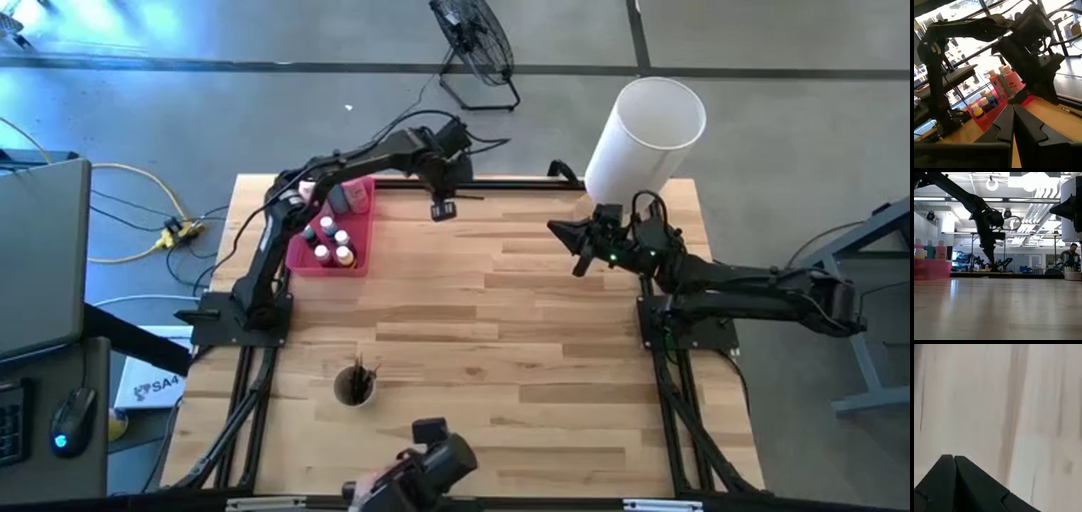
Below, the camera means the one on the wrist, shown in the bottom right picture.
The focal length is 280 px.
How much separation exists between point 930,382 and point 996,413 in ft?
0.143

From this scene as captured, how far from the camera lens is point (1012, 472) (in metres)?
0.171

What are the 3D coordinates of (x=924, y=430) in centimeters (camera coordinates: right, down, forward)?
(-4.4, 0.2, 16.3)

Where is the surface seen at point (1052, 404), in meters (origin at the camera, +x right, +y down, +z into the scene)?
(0.030, -0.014, 0.171)

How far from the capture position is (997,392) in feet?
0.549

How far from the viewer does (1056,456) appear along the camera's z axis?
17.3cm

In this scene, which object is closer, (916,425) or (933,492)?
(933,492)

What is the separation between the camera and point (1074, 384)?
0.172m

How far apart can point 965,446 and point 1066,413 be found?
60mm

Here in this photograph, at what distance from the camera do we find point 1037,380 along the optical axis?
0.170 metres

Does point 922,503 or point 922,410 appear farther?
point 922,410

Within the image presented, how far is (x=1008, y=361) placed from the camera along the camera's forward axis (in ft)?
0.548

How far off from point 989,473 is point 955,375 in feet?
0.202

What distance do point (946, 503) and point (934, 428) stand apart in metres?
0.102

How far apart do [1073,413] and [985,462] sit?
2.26 inches

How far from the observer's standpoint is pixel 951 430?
6.51 inches

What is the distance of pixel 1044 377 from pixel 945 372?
57 millimetres

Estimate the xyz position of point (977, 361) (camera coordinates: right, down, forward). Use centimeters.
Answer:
(-1.3, -3.9, 16.5)

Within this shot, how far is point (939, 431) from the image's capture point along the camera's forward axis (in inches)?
6.47

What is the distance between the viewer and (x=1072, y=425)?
6.83 inches
